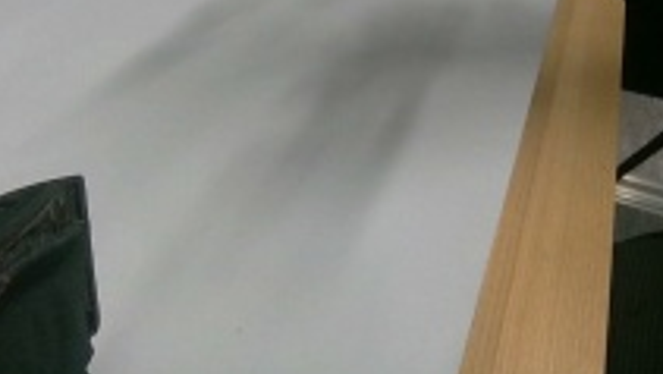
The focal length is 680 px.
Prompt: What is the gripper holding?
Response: Nothing visible

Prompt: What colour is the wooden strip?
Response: Light brown

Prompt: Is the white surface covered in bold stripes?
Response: No, the white surface is plain, with only soft shadows on it.

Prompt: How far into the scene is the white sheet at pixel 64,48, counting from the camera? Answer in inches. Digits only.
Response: 11.6

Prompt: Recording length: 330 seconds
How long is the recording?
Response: The recording is 330 seconds long.

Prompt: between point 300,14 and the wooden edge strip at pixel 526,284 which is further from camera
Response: point 300,14

